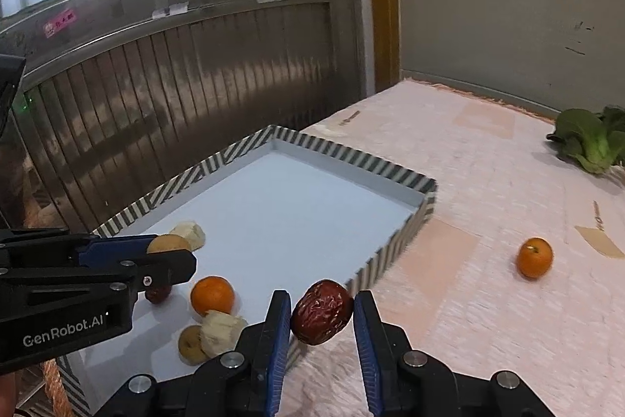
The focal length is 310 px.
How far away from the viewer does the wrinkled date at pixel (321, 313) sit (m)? About 0.115 m
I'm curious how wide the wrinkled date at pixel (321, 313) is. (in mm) About 28 mm
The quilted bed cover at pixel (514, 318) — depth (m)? About 0.186 m
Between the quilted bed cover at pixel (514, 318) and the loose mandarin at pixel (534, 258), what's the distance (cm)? About 5.1 cm
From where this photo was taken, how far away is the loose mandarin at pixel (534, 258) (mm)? About 197 mm
